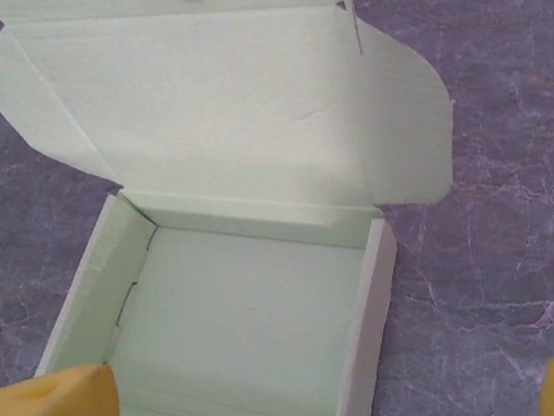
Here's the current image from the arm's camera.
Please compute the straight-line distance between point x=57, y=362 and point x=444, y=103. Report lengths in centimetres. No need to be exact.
I get 21 cm.
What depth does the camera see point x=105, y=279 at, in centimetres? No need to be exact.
Somewhere near 28 cm.
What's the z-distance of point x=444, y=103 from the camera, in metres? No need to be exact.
I'd estimate 0.17 m.
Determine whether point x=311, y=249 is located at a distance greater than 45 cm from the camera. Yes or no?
no
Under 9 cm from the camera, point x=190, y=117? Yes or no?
no
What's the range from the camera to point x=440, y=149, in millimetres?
It's roughly 181 mm from the lens.
